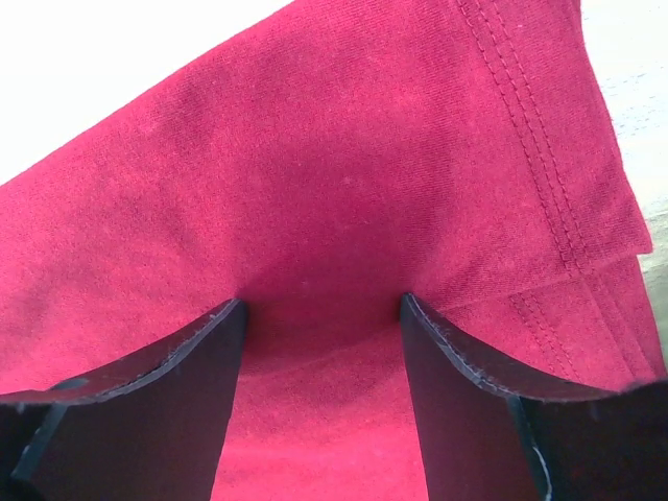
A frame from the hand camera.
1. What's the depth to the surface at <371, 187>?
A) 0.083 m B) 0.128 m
B) 0.128 m
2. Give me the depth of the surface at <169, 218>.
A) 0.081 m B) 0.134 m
B) 0.134 m
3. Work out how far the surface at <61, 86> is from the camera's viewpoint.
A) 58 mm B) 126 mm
B) 126 mm
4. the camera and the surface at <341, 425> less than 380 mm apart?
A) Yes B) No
A) Yes
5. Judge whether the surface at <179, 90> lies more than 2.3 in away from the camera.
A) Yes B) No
A) Yes
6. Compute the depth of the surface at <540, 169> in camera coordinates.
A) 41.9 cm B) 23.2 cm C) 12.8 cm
C) 12.8 cm
